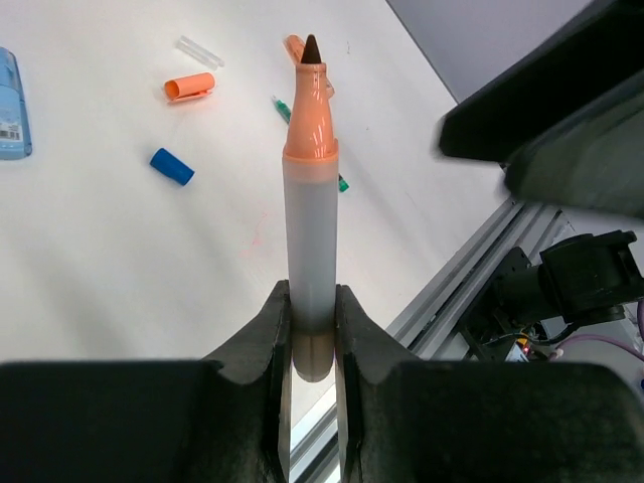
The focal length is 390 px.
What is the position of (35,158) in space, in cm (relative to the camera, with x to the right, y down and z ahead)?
(-19.5, -5.9, 26.3)

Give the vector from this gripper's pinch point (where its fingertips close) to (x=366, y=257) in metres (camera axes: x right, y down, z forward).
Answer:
(0.045, -0.007, 0.248)

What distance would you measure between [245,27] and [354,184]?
0.689ft

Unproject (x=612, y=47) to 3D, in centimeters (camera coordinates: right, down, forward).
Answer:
(8.9, -6.1, 12.0)

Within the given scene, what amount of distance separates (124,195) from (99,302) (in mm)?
81

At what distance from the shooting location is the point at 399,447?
4.4 centimetres

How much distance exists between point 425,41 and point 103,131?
24.22 inches

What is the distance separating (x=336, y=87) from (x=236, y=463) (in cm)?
47.4

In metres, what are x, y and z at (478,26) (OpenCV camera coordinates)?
(0.259, -0.366, 0.650)

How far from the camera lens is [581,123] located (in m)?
0.081

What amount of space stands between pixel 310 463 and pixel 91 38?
380 mm

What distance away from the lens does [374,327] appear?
100mm

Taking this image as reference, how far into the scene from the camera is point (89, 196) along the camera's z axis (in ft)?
0.895

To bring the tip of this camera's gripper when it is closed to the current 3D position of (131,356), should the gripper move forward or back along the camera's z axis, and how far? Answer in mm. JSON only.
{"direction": "forward", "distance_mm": 101}

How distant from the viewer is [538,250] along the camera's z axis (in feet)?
1.960

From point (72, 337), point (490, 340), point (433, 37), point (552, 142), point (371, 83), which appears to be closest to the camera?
point (552, 142)

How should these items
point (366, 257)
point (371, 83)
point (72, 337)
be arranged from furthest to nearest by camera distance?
1. point (371, 83)
2. point (366, 257)
3. point (72, 337)

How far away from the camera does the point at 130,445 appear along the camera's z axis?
0.031 m

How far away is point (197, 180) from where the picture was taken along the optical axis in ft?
1.064

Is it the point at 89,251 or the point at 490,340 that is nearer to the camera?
the point at 89,251

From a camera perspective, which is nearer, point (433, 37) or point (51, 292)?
point (51, 292)

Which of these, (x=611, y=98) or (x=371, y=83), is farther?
(x=371, y=83)

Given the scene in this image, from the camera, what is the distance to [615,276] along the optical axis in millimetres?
363

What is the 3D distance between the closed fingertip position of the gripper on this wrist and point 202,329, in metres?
0.163

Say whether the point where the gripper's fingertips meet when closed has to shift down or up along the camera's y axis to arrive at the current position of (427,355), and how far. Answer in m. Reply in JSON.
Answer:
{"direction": "down", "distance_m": 0.092}

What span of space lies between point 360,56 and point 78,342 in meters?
0.475

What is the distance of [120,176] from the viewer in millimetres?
290
